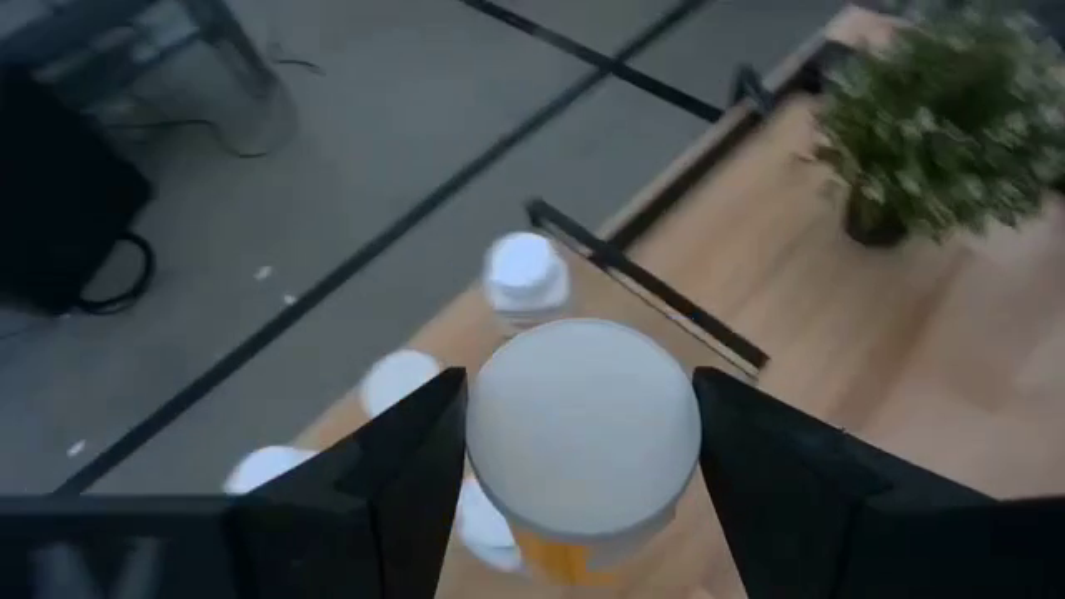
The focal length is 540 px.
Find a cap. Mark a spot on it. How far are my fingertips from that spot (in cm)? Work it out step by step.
Where the fingertips would meet: at (586, 398), depth ~ 11.0 cm
Cap: at (581, 408), depth ~ 10.2 cm
Forward = object depth - fingertip depth = 10.2 - 11.0 = -0.8 cm
Right of the fingertips ~ -0.2 cm
Down from the fingertips ~ 0.1 cm
Total distance = sqrt(forward**2 + right**2 + down**2) = sqrt((-0.8)**2 + (-0.2)**2 + 0.1**2) = 0.8 cm
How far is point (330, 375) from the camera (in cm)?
155.4
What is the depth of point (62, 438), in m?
1.586
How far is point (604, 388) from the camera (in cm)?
10.4
